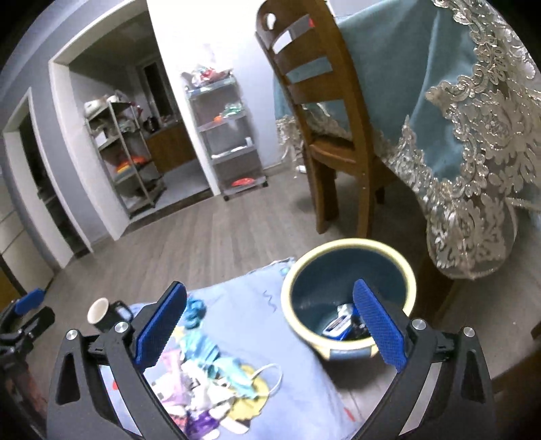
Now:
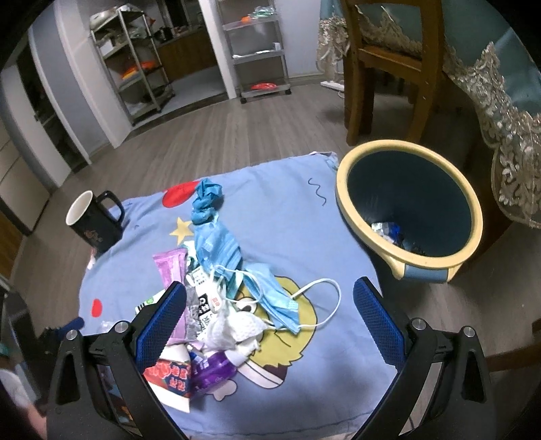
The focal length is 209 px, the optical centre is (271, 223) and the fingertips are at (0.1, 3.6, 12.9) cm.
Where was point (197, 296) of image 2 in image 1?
[189, 378]
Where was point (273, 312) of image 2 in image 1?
[237, 387]
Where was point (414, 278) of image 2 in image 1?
[340, 358]
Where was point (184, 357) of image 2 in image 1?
[182, 412]
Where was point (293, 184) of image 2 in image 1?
[252, 296]
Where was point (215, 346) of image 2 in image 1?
[203, 407]
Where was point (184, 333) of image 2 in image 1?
[182, 399]
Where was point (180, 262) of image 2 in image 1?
[177, 356]
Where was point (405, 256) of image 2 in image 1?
[329, 344]
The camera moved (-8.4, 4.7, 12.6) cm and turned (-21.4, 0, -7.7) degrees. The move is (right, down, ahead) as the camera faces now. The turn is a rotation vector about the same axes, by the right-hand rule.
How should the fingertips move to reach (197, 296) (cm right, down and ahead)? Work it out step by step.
Match in image 1: (189, 378)
Lens distortion: too large to triangulate
Depth by eye: about 21.4 cm
Right of the camera: about -8.3 cm
Down from the camera: about 8.2 cm
From the fingertips = (right, down, depth) - fingertips = (-8.3, 8.2, 21.4) - (0.1, 3.6, 12.9) = (-8.4, 4.6, 8.5) cm
Between the fingers? no
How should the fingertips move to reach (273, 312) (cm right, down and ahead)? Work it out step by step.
Match in image 1: (237, 387)
Lens distortion: too large to triangulate
Depth by eye: about 20.1 cm
Right of the camera: about 0.3 cm
Down from the camera: about 9.2 cm
From the fingertips = (right, down, depth) - fingertips = (0.3, 9.2, 20.1) - (0.1, 3.6, 12.9) = (0.2, 5.6, 7.2) cm
Between the fingers? no
